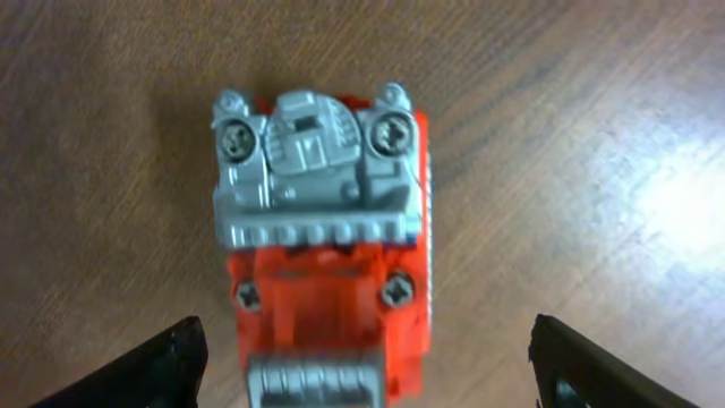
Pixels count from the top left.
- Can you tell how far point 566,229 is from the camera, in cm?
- 15.6 centimeters
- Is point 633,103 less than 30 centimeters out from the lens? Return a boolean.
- true
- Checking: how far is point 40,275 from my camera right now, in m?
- 0.166 meters
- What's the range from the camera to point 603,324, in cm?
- 16.4 centimeters
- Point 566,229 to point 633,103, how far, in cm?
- 5.6 centimeters
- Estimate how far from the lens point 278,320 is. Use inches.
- 3.6 inches
